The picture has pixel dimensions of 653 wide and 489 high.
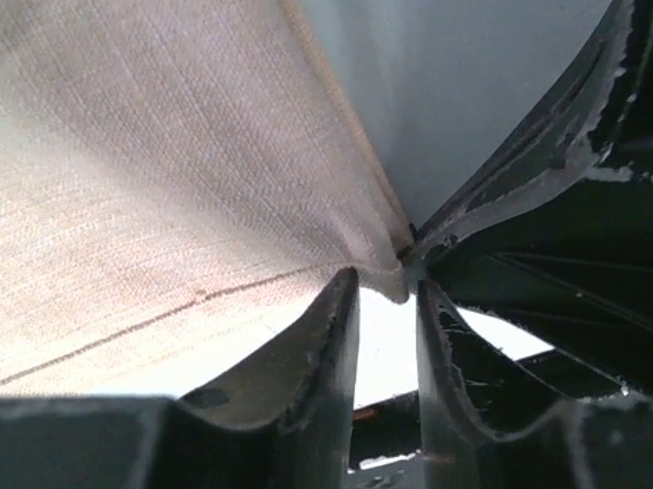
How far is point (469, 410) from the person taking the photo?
72mm

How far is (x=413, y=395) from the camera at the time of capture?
0.198 m

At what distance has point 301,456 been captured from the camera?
8.1 cm

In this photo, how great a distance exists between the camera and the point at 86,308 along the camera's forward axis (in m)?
0.172

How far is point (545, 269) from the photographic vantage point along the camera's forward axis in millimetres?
115

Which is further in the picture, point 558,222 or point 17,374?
point 17,374

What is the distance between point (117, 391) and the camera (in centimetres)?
19.1

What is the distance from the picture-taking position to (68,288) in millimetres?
168

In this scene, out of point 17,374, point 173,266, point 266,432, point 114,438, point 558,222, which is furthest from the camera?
point 17,374

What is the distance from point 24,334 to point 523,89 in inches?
5.93

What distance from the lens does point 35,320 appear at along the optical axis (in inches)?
6.86

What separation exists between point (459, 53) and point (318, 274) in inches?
2.70

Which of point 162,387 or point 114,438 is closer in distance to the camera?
point 114,438

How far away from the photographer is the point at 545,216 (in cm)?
10.6

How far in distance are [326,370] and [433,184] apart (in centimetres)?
6.7

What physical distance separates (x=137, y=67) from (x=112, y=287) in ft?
0.208

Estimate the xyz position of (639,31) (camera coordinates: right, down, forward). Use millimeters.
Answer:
(33, -23, 59)

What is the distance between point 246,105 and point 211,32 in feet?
0.056

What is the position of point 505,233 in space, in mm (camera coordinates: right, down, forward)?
(35, -2, 115)

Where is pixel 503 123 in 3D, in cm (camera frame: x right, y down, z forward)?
(4.4, -3.0, 14.2)

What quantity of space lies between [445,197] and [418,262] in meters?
0.021

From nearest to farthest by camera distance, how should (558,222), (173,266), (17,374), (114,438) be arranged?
(114,438)
(558,222)
(173,266)
(17,374)

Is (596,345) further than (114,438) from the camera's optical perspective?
Yes
